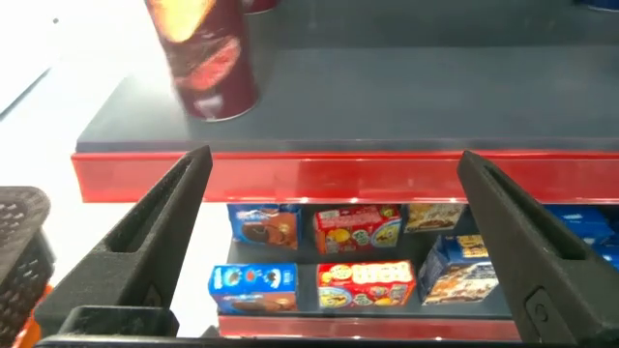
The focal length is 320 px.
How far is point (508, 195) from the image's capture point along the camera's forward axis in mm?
101

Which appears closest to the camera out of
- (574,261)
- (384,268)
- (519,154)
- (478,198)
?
(574,261)

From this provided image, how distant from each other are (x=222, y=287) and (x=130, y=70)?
336mm

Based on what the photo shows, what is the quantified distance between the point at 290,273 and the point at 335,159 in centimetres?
32.2

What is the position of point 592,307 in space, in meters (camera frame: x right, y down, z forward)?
(0.059, 0.027, 0.066)

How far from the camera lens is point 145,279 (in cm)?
7.7

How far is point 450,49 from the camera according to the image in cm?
32.0

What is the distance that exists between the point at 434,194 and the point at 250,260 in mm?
444

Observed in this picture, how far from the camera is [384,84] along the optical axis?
28.3 centimetres

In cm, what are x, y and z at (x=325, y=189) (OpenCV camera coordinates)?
(1.2, 0.9, 24.4)

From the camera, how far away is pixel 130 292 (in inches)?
2.74

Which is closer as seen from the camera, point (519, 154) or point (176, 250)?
point (176, 250)

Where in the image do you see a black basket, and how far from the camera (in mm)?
(19, 251), 255 mm

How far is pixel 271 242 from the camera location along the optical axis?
623 mm

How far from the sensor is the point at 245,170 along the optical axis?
0.242 meters

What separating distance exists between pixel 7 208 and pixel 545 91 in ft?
1.618

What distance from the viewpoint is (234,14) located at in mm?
208

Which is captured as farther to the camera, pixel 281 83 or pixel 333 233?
pixel 333 233

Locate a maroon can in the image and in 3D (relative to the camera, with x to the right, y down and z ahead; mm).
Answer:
(205, 58), at (-73, -83, 217)
